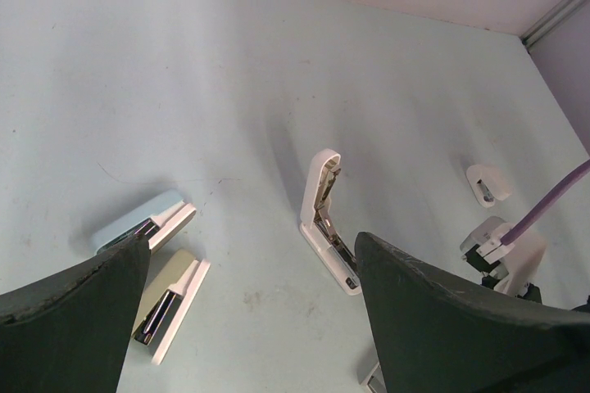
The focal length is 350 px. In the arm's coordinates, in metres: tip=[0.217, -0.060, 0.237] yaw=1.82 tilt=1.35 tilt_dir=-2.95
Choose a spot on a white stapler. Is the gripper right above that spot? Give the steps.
White stapler: pixel (156, 220)
Spot straight below the gripper: (192, 314)
Error right in the image ~ -0.045 m
Error up in the image ~ 0.087 m
Image right, in the arm's axes = (cos(yaw), sin(yaw)) = (cos(1.82), sin(1.82)) = (-0.247, 0.969)
Image up, in the arm's axes = (-sin(yaw), cos(yaw)) = (-0.969, -0.247)
Move = error right * image right + error up * image up = -0.045 * (-0.247, 0.969) + 0.087 * (-0.969, -0.247) = (-0.073, -0.065) m
Goal = tip + move = (0.217, -0.060) + (-0.073, -0.065) = (0.144, -0.125) m
Length of the move = sqrt((-0.073)**2 + (-0.065)**2) = 0.098 m
Lined up (within 0.02 m)? 0.098 >= 0.02, so no
